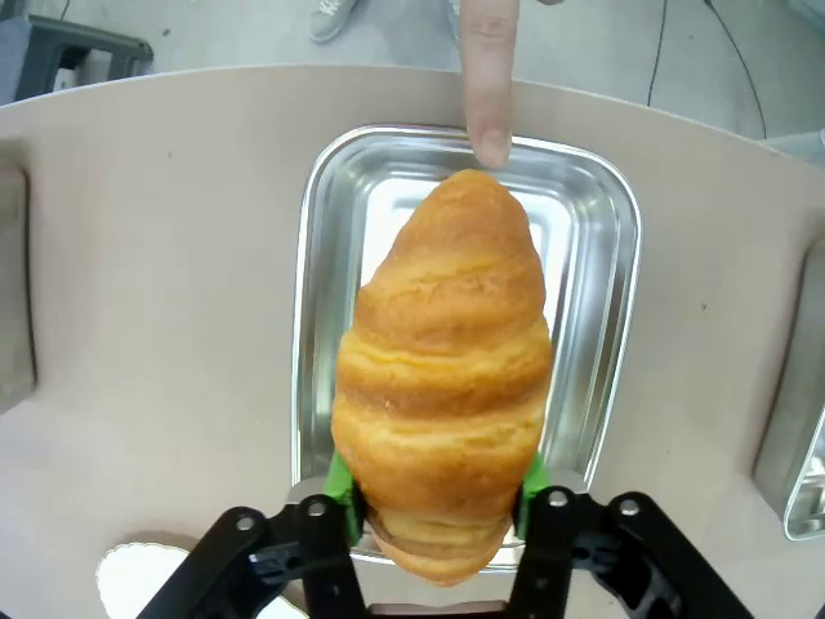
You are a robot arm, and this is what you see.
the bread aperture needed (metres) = 0.054
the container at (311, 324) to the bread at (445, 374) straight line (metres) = 0.092
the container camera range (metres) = 0.182
